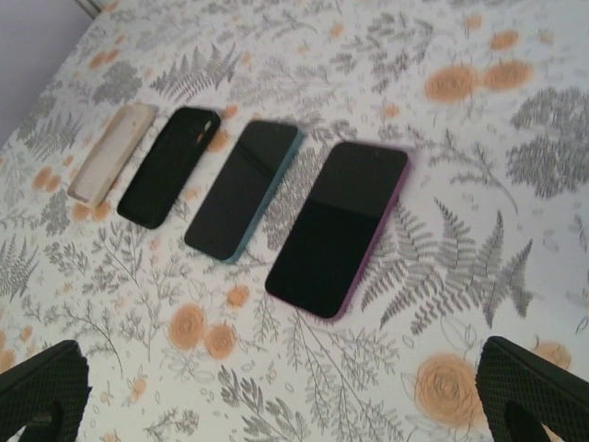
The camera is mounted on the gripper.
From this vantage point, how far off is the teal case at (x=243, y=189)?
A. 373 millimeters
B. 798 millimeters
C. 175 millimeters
A
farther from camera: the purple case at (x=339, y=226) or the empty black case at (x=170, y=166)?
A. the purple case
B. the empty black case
B
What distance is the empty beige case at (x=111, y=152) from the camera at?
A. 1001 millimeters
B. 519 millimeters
B
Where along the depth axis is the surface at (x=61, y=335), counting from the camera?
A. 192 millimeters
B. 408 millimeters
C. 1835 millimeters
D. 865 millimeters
B
